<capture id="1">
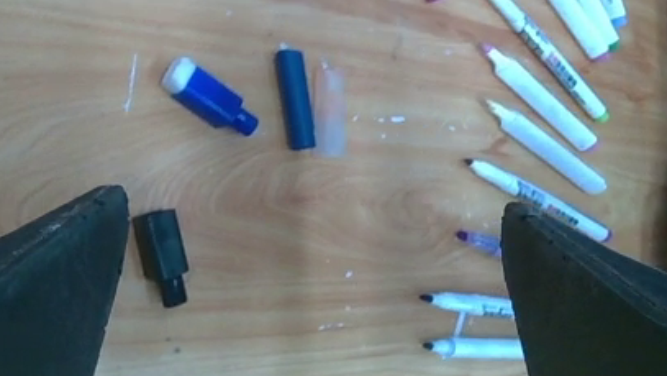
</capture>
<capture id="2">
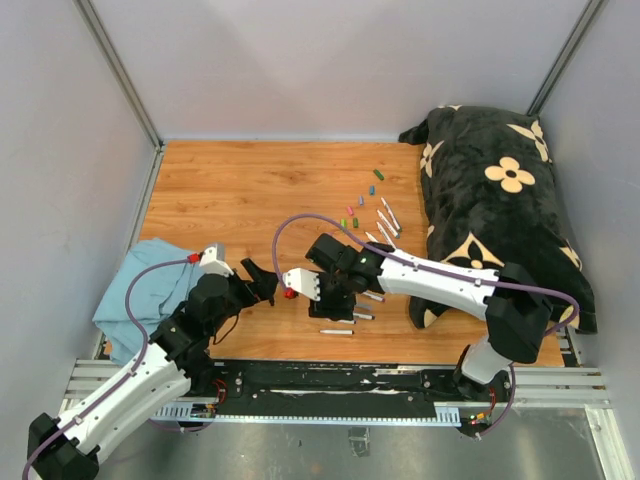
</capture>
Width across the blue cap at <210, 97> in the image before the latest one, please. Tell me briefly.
Maybe 1.5 cm.

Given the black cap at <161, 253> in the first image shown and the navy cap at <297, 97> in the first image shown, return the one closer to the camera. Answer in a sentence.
That's the black cap.

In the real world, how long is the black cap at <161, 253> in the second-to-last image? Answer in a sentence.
My estimate is 3.4 cm.

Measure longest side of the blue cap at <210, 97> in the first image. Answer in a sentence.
It's about 4.1 cm long.

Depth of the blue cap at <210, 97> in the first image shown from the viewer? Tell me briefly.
About 24.0 cm from the camera.

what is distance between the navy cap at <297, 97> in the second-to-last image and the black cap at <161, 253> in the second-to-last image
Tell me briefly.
Close to 8.5 cm.

